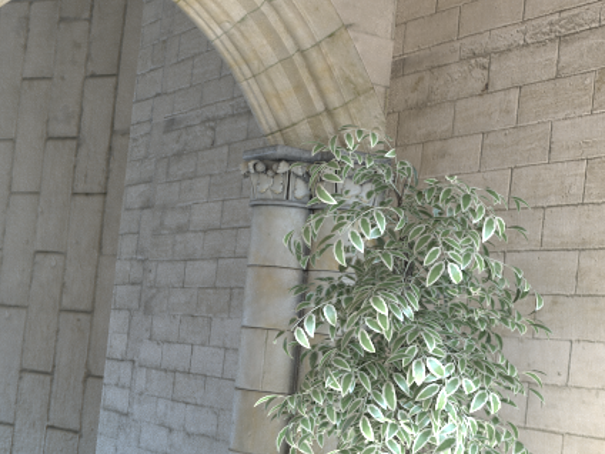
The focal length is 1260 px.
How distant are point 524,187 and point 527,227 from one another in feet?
0.44

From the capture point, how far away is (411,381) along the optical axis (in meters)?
3.18

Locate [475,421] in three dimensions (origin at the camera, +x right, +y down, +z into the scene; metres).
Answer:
(0.46, 0.52, 3.39)

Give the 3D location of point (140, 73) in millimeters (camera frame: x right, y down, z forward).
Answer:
(-898, -849, 6986)

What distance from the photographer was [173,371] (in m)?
6.12

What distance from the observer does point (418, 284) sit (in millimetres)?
3435

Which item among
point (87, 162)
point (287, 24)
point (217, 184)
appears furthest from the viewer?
point (87, 162)

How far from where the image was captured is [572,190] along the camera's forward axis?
3.89 m

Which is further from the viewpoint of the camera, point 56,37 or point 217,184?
point 56,37

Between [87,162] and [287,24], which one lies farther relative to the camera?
[87,162]

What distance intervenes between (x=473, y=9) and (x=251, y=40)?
0.82m

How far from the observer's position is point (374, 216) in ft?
11.1

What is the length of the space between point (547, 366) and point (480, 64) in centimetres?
110

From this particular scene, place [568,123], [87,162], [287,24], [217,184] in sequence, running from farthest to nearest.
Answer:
[87,162] > [217,184] > [287,24] > [568,123]

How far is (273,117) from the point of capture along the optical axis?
15.7ft

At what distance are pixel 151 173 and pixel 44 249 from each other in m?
0.97

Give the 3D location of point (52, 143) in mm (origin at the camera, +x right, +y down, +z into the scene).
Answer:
(-1457, -486, 7293)

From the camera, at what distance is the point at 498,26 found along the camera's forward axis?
170 inches

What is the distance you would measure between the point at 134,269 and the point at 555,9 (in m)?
3.24

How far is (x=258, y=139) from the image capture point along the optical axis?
5.67 metres

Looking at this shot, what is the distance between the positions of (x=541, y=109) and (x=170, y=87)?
2937 millimetres

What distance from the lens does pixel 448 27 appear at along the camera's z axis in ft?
14.9
